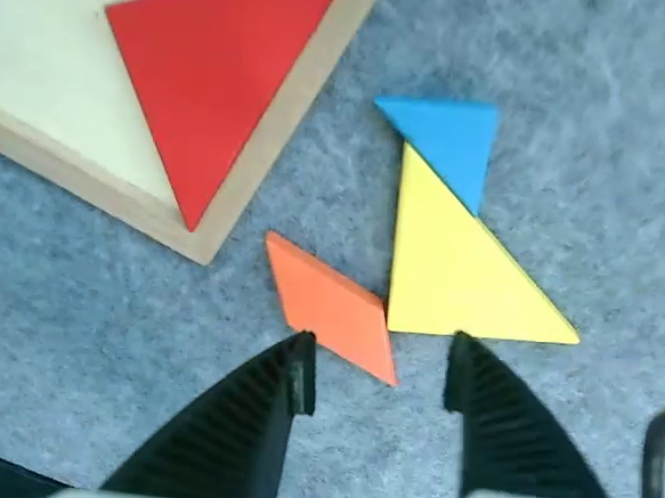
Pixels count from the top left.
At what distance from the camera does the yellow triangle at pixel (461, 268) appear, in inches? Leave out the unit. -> 6.5
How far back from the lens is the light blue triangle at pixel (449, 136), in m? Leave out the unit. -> 0.146
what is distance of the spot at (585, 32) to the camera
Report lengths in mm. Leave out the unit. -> 138
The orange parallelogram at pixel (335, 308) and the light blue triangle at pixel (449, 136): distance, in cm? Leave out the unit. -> 6.9
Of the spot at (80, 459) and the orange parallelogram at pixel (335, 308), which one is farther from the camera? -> spot at (80, 459)
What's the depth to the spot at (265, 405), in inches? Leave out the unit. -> 3.8
